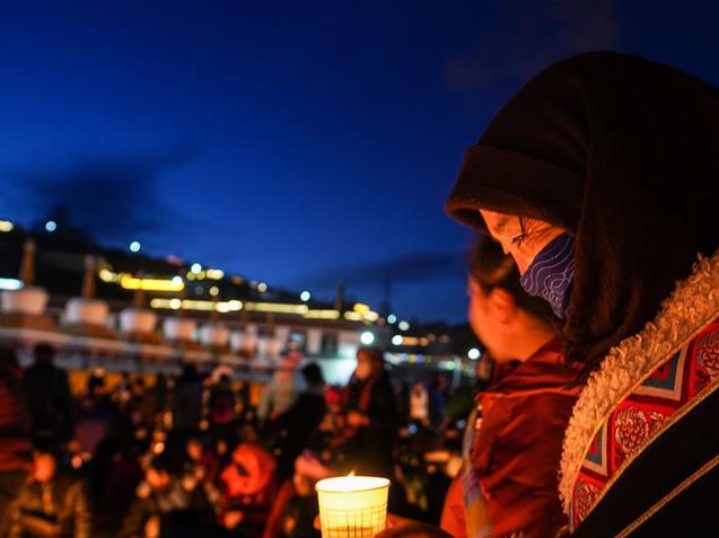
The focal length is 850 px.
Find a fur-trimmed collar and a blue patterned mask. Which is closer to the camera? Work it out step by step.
Fur-trimmed collar: pixel (704, 308), depth ~ 87.1 cm
Blue patterned mask: pixel (552, 273), depth ~ 106.4 cm
Comparison: 87.1 < 106.4
Closer to the camera: fur-trimmed collar
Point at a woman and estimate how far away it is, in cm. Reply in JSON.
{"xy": [515, 404], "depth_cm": 149.8}
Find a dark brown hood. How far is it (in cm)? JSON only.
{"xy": [650, 181], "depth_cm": 89.7}
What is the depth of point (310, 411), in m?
5.499
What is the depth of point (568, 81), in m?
0.991
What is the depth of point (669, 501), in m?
0.802
